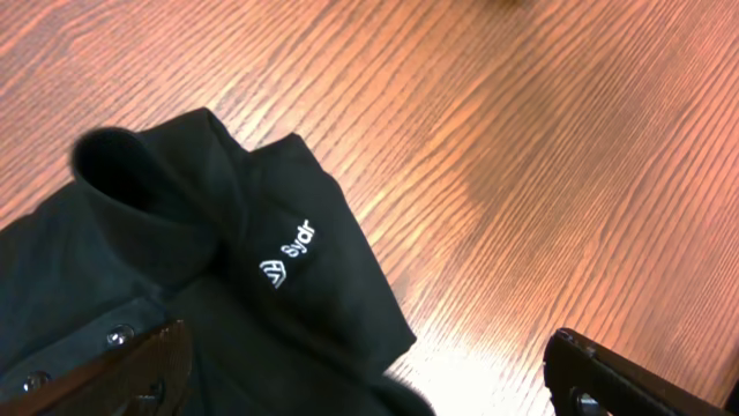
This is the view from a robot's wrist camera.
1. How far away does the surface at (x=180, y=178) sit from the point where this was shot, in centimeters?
19.5 cm.
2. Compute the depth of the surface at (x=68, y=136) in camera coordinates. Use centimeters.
22.4 cm.
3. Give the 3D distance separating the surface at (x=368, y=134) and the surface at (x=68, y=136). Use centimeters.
18.7 cm.
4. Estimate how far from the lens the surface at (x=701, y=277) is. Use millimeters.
341 mm.
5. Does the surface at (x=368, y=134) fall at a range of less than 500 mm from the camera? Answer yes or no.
Yes.
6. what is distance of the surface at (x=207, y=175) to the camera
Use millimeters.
196 mm.
